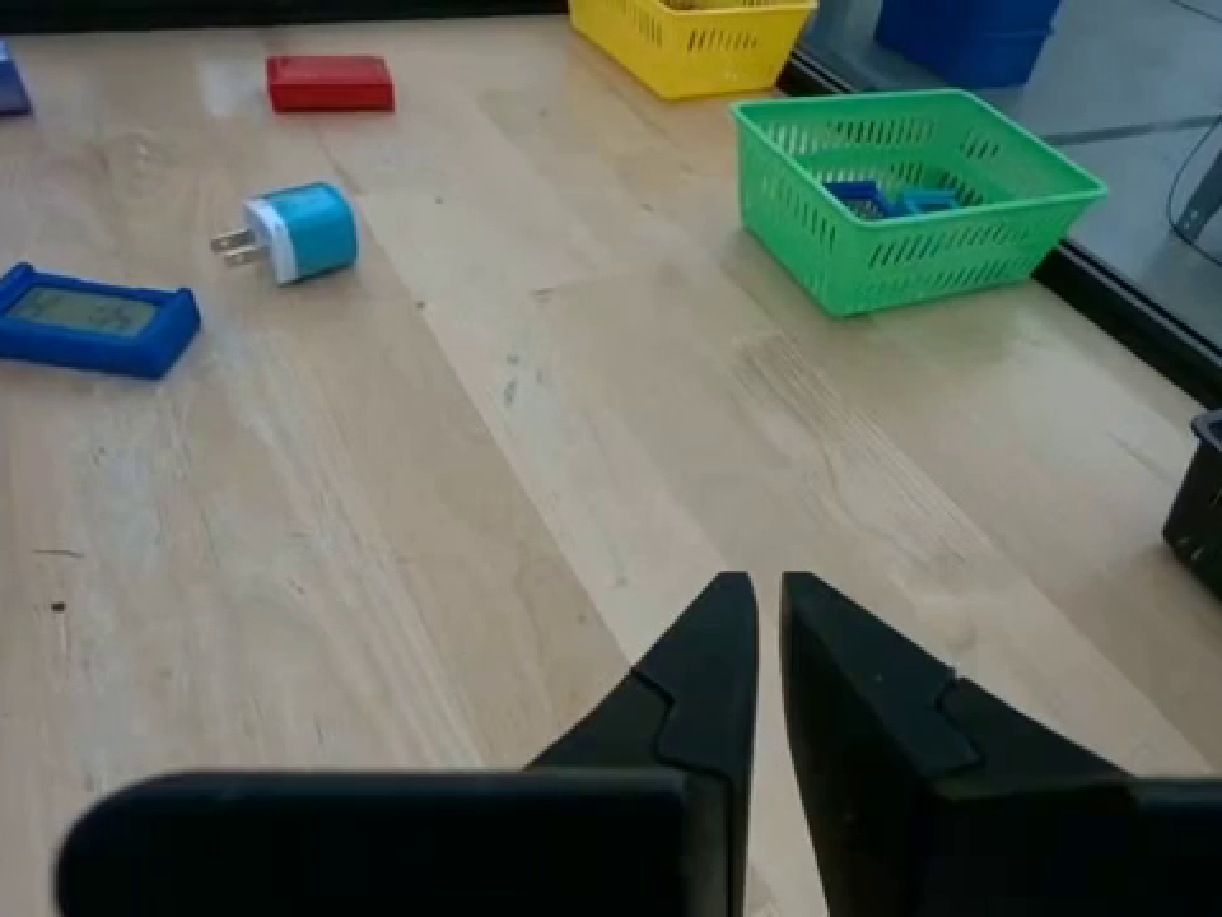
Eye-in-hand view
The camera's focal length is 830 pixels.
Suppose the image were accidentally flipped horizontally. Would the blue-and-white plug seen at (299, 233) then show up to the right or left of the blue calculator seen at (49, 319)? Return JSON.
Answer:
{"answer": "left"}
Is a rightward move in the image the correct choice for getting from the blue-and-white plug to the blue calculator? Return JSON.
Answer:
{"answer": "no"}
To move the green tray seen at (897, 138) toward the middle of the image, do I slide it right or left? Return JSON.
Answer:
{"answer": "left"}
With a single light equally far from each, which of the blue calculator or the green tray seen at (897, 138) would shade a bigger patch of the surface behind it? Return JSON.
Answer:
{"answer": "the green tray"}
